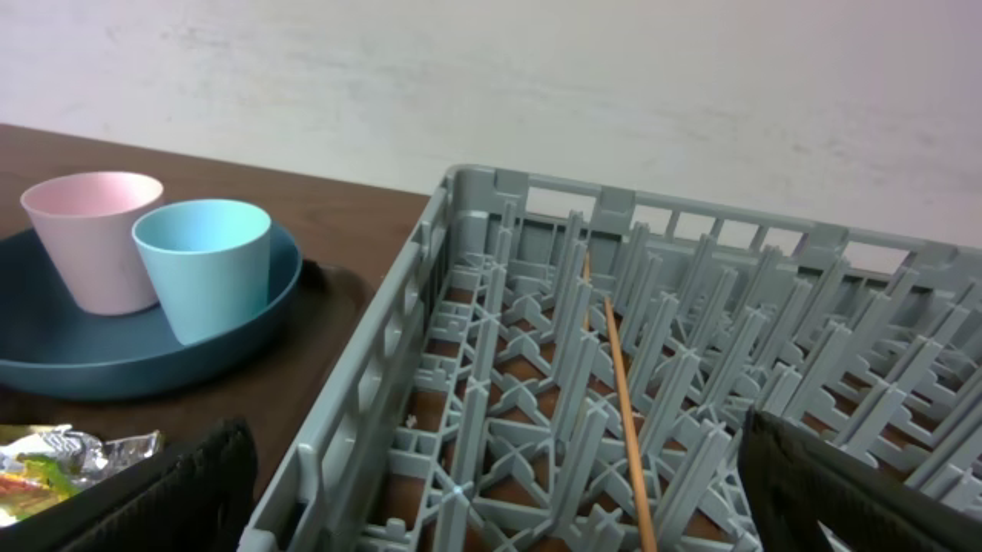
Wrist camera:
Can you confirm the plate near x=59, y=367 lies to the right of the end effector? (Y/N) N.
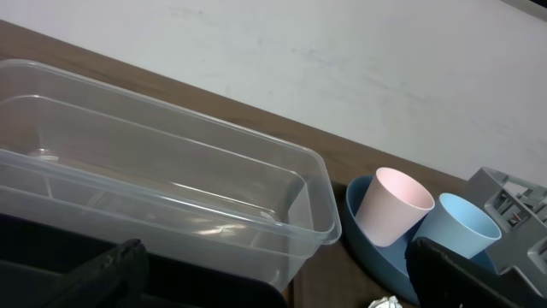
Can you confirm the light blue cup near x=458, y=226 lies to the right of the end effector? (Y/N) Y.
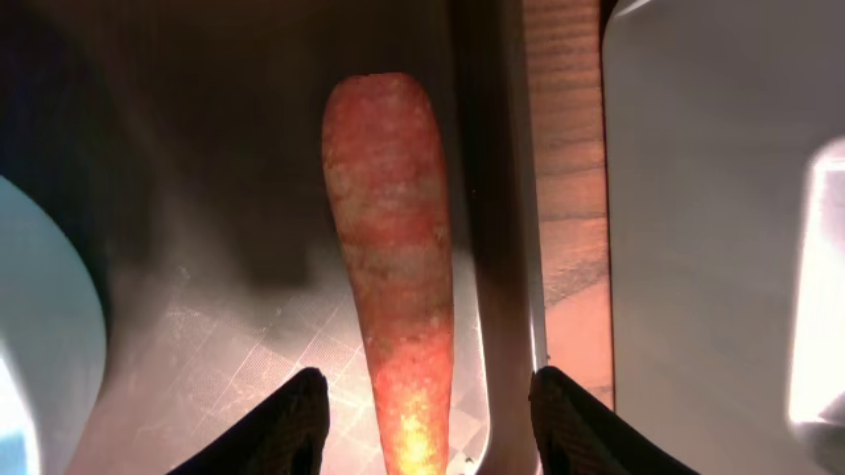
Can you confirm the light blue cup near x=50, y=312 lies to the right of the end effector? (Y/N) N.
